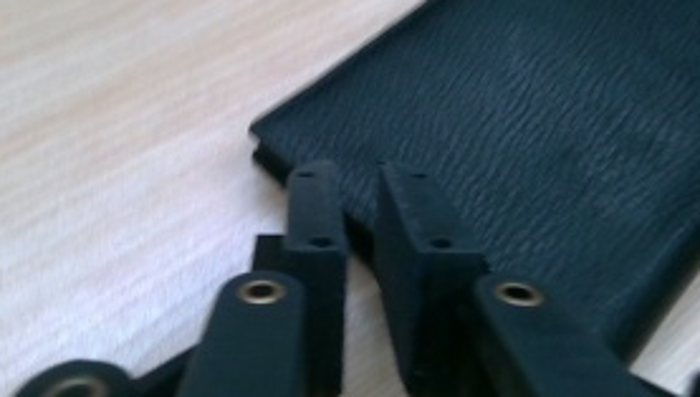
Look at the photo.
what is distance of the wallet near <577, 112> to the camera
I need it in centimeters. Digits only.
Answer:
14.4
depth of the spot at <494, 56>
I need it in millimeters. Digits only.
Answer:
161
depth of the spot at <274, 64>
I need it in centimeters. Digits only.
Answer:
16.3
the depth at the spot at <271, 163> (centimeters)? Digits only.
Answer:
13.6
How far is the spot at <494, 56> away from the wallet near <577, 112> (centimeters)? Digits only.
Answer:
3.0
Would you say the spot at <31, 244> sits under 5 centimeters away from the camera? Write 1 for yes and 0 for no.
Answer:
0
